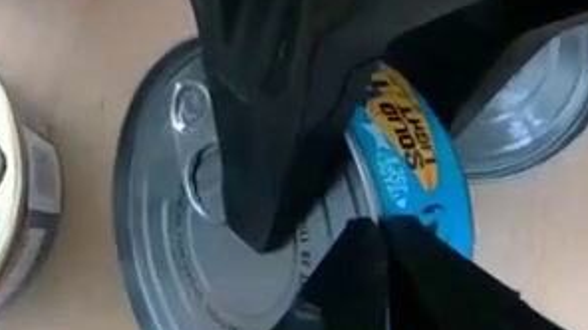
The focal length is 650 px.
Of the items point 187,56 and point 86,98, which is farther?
point 86,98

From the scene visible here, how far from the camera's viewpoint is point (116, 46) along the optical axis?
0.194m

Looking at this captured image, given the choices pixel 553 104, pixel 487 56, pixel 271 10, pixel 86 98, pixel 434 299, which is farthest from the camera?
pixel 86 98

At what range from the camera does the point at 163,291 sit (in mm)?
146

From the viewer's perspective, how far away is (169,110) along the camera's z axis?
0.464 feet

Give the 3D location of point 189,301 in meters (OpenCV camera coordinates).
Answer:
(-0.022, 0.029, 0.143)

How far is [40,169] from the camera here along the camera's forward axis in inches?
6.53

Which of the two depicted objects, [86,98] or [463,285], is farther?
[86,98]

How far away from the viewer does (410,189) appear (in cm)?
11.8

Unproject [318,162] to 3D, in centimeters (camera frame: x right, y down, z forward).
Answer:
(0.5, -0.1, 11.6)

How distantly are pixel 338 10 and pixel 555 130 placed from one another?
105 millimetres

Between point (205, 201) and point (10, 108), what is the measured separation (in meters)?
0.052

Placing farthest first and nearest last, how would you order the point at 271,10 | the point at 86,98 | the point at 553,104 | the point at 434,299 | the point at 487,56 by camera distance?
the point at 86,98, the point at 553,104, the point at 487,56, the point at 271,10, the point at 434,299

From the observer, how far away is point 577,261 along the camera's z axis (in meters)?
0.194

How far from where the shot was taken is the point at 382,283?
82 mm

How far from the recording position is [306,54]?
0.094 m

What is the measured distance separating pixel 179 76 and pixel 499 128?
83 mm

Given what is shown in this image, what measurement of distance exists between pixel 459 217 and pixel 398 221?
0.023 m

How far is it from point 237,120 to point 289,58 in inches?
0.91

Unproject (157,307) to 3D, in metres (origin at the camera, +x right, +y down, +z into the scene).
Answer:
(-0.030, 0.031, 0.147)

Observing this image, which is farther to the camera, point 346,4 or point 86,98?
point 86,98

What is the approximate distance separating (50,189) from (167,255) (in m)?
0.047

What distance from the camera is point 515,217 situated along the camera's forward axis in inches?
7.66
